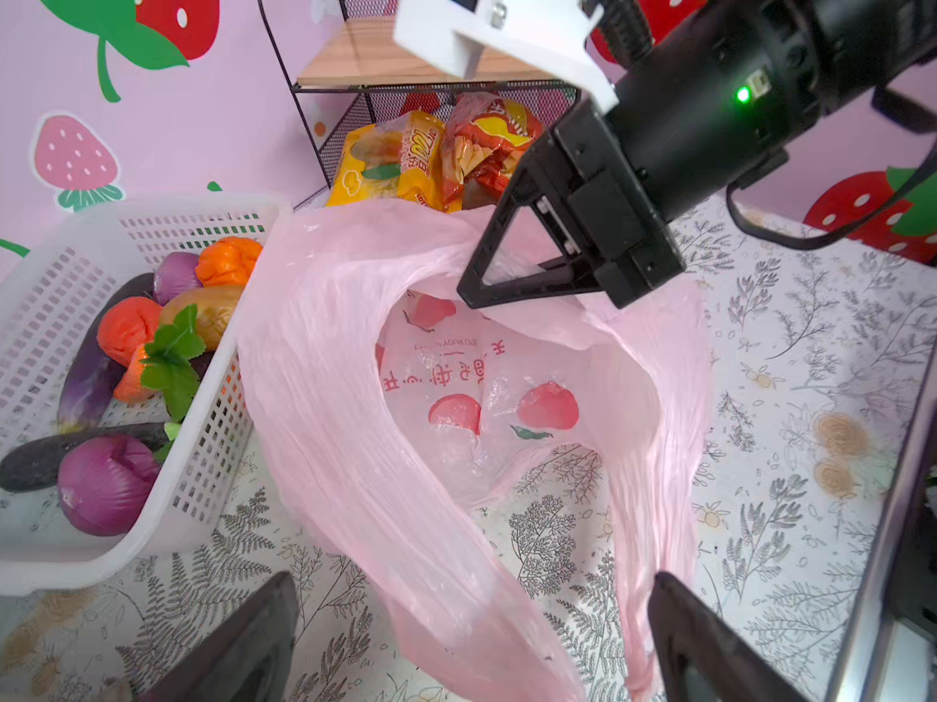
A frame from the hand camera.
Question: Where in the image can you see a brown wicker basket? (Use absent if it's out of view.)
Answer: absent

